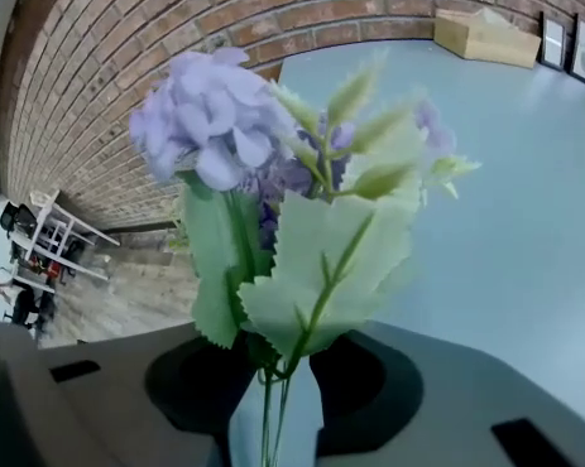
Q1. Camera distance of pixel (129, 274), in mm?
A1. 1297 millimeters

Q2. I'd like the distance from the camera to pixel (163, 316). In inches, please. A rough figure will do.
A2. 42 inches

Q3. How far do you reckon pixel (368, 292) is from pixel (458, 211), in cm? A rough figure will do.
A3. 13 centimeters

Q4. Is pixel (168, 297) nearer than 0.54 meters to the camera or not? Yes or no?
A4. no

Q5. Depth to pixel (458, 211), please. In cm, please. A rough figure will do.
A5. 13 centimeters

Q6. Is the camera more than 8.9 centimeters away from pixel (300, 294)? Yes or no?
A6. no

